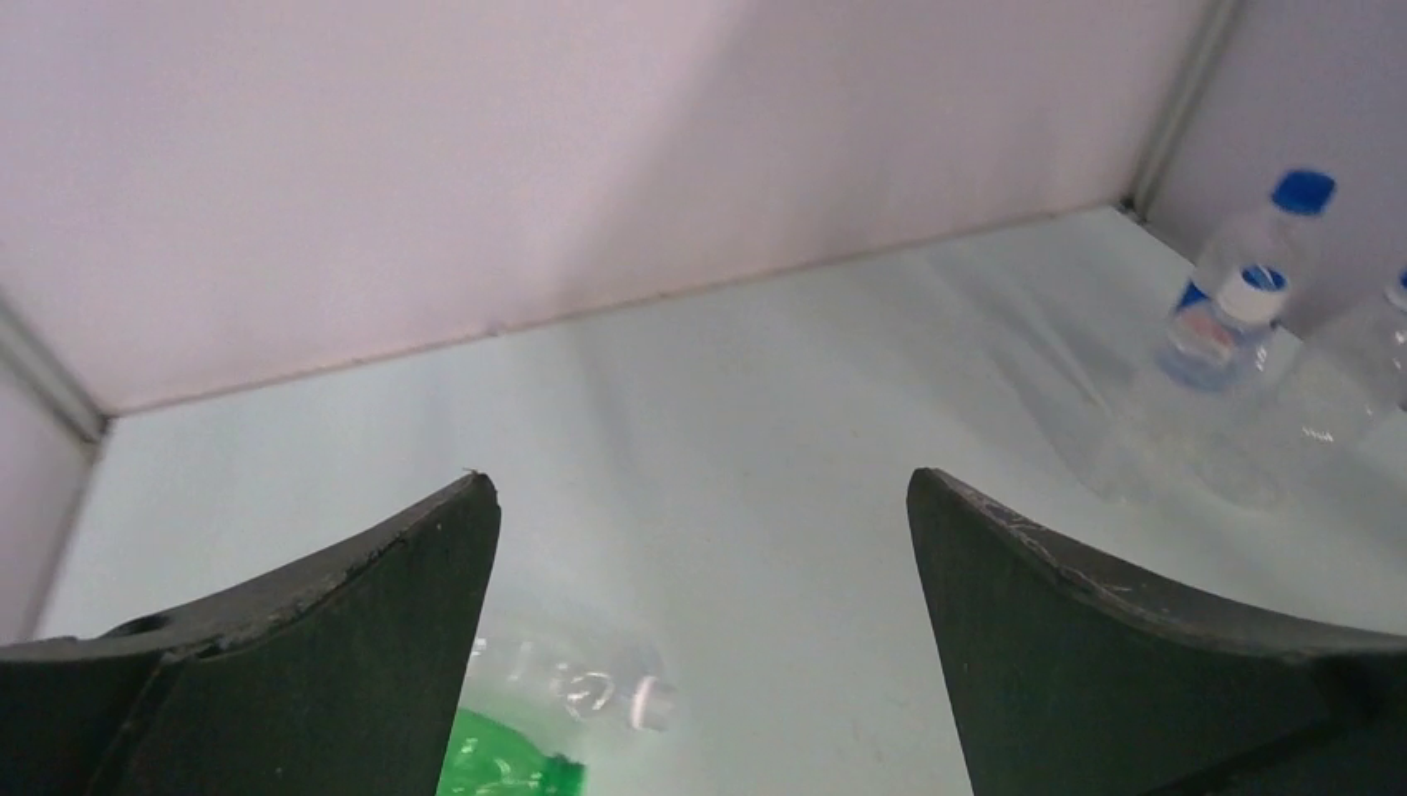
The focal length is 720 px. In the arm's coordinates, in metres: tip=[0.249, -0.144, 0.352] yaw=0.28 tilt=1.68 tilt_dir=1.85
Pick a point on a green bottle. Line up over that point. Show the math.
Green bottle: at (495, 763)
Where the gripper would land: below the picture
Offset right in the picture ≈ -0.120 m
Offset up in the picture ≈ 0.047 m
Picture right, in the arm's axes = (cos(yaw), sin(yaw)) = (cos(0.28), sin(0.28)) = (0.961, 0.276)
Picture up, in the arm's axes = (-sin(yaw), cos(yaw)) = (-0.276, 0.961)
Move = offset right * picture right + offset up * picture up = -0.120 * (0.961, 0.276) + 0.047 * (-0.276, 0.961) = (-0.128, 0.012) m
Goal = tip + move = (0.249, -0.144) + (-0.128, 0.012) = (0.121, -0.132) m
Length of the move = sqrt((-0.128)^2 + 0.012^2) = 0.129 m
Already lined up (within 0.02 m)? 0.129 >= 0.02, so no
